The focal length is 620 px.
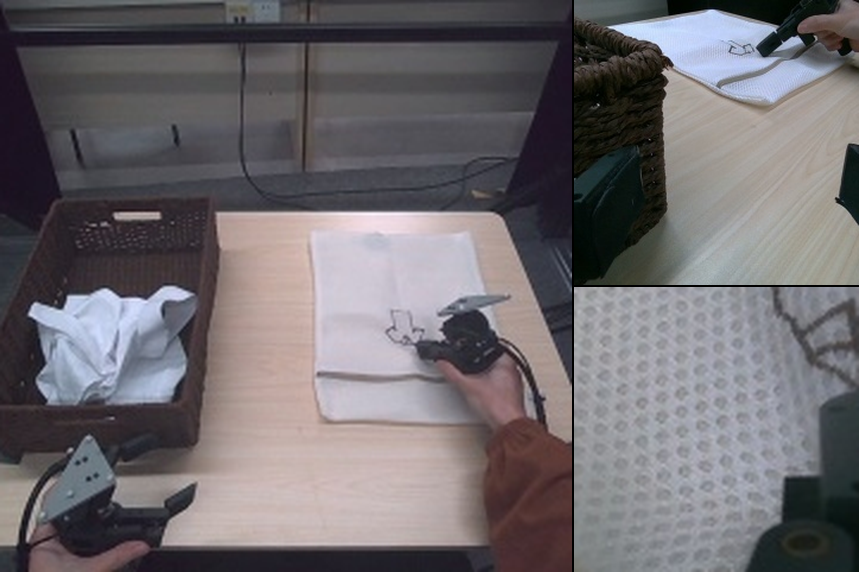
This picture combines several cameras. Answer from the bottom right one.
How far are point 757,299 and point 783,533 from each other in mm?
57

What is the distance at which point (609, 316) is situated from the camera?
0.12m

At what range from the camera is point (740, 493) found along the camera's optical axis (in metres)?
0.10

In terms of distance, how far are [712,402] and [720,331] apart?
0.054 feet

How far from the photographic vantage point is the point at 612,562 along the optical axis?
0.312 feet

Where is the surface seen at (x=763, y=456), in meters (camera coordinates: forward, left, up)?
(0.097, -0.008, -0.004)

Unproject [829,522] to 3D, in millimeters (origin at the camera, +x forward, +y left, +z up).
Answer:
(76, -14, -11)

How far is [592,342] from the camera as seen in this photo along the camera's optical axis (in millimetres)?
116

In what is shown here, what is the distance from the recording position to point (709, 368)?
4.29 inches

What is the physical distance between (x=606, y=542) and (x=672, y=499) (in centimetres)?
1.1

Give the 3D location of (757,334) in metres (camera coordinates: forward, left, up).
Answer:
(0.111, -0.008, 0.017)

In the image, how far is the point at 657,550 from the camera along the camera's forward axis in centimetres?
9.4

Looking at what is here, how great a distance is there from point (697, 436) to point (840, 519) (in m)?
0.03

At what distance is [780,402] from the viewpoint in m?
0.10

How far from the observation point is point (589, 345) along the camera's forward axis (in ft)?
0.38

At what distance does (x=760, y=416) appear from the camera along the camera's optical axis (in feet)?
0.33
